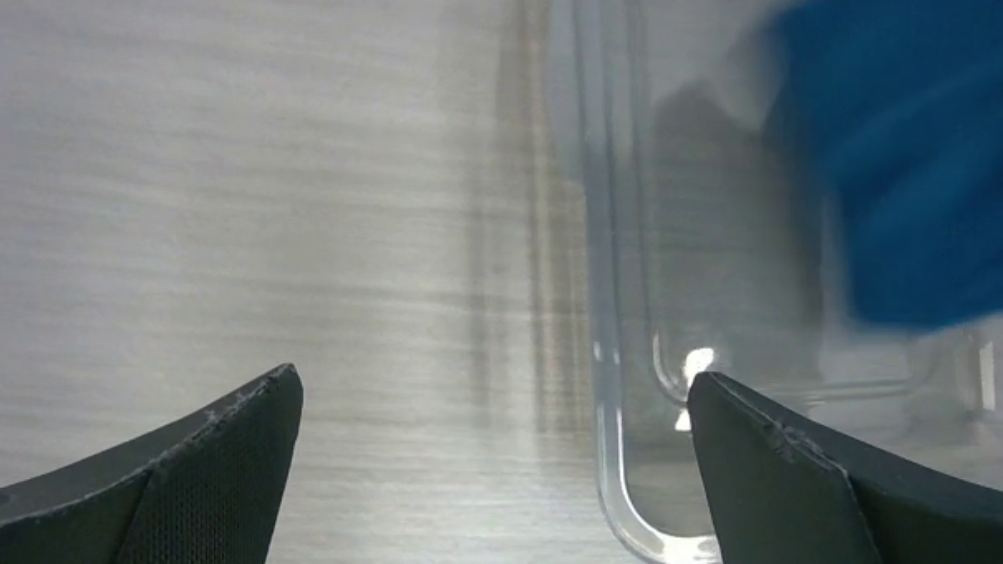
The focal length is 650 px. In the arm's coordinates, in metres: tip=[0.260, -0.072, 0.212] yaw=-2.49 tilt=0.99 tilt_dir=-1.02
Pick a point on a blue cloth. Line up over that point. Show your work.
Blue cloth: pixel (917, 193)
Going straight down, the gripper lands at: (447, 378)
Error right in the image ≈ 0.227 m
Error up in the image ≈ 0.092 m
Image right, in the arm's axes = (cos(yaw), sin(yaw)) = (cos(-2.49), sin(-2.49)) = (-0.795, -0.606)
Image up, in the arm's axes = (-sin(yaw), cos(yaw)) = (0.606, -0.795)
Move = error right * image right + error up * image up = 0.227 * (-0.795, -0.606) + 0.092 * (0.606, -0.795) = (-0.125, -0.211) m
Goal = tip + move = (0.260, -0.072) + (-0.125, -0.211) = (0.135, -0.283) m
Distance to move = sqrt((-0.125)^2 + (-0.211)^2) = 0.245 m
Lined up before the move (within 0.02 m)? 0.245 >= 0.02, so no
